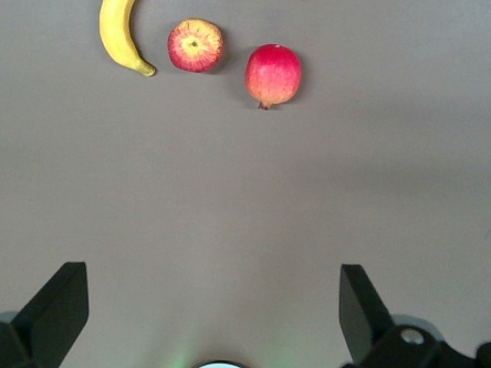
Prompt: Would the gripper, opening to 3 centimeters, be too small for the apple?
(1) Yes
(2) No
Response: (1) Yes

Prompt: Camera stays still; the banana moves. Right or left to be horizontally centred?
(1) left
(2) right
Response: (2) right

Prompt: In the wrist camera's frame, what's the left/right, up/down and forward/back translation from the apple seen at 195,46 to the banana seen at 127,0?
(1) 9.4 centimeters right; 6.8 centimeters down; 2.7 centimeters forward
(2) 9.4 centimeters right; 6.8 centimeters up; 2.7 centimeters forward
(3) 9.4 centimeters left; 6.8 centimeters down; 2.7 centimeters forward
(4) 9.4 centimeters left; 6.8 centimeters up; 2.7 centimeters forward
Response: (4) 9.4 centimeters left; 6.8 centimeters up; 2.7 centimeters forward

